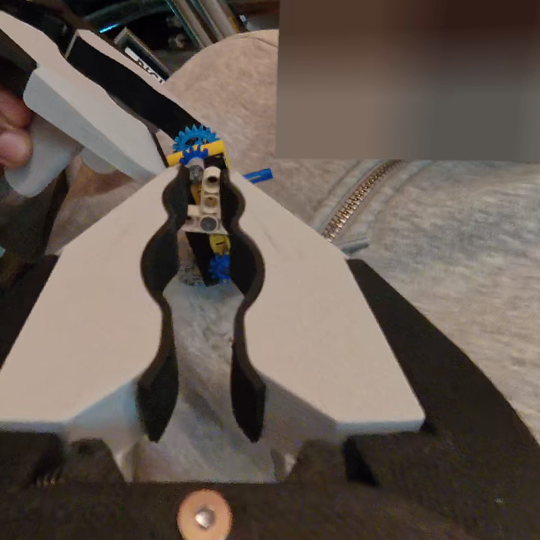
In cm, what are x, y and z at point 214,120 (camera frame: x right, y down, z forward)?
(-3.5, -9.1, 25.7)

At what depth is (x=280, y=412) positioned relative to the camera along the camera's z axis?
0.074m

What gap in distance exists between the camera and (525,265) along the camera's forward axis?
16.6 cm

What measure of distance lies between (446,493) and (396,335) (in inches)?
0.99

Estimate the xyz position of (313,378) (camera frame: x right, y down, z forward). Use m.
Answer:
(0.006, 0.016, 0.074)

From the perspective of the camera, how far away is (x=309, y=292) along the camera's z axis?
89mm

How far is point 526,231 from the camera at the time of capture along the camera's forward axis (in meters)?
0.170

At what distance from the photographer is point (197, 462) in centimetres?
18.0

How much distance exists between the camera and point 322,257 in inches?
3.84

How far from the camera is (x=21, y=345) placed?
7.2 cm

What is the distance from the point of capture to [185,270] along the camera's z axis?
0.188m

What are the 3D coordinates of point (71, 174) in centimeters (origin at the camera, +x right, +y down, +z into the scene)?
(-13.7, -6.7, 28.7)

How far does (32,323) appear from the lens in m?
0.076
